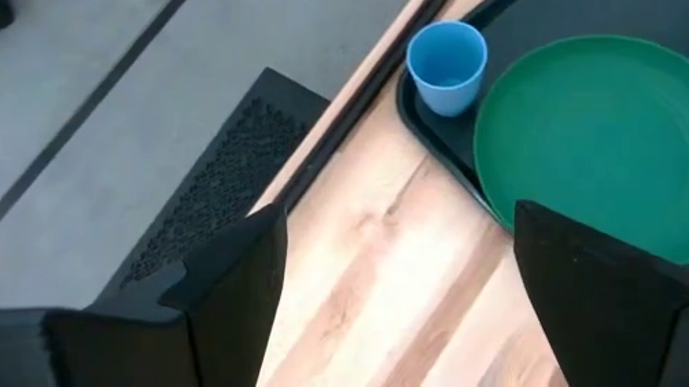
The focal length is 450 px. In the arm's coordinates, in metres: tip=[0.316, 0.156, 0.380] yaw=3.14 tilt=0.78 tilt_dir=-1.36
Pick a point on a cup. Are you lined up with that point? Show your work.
Cup: at (446, 66)
Spot straight below the gripper: (446, 309)
Gap right in the picture ~ 0.024 m
Gap up in the picture ~ 0.260 m
Picture right, in the arm's axes = (cos(yaw), sin(yaw)) = (cos(3.14), sin(3.14)) = (-1.000, 0.002)
Picture up, in the arm's axes = (-sin(yaw), cos(yaw)) = (-0.002, -1.000)
Move = gap right * picture right + gap up * picture up = 0.024 * (-1.000, 0.002) + 0.260 * (-0.002, -1.000) = (-0.025, -0.260) m
New position = tip + move = (0.316, 0.156) + (-0.025, -0.260) = (0.291, -0.104) m
Length of the move = sqrt((-0.025)**2 + (-0.260)**2) = 0.261 m
Lined up (within 0.02 m)? 0.261 >= 0.02, so no
